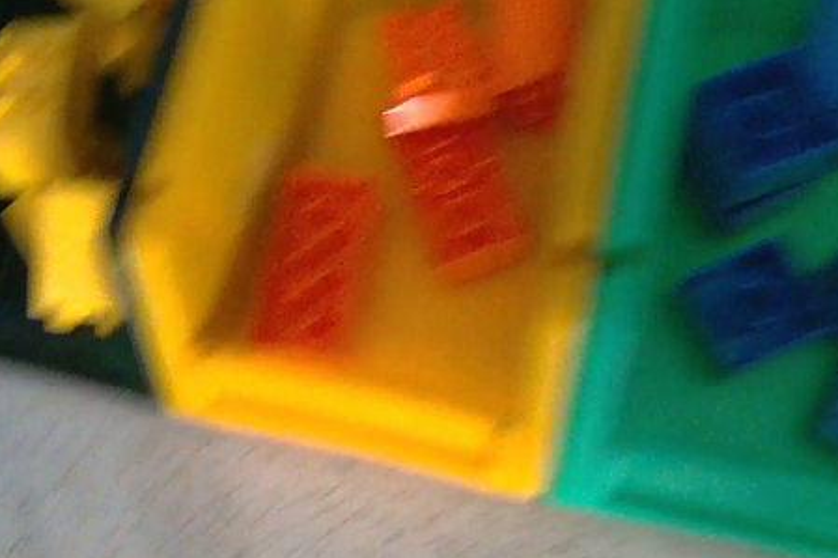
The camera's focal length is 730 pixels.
The translation of the blue brick at column 766, row 137 that puts it where the orange lego at column 325, row 215 is, in camera coordinates, is 4.9 inches left, 0.5 inches down and 2.0 inches forward.
The horizontal direction the yellow bin at column 295, row 43 must move in the image to reach the small blue lego at column 753, row 308 is right.
the on-screen vertical direction for getting the yellow bin at column 295, row 43 to the small blue lego at column 753, row 308 is down
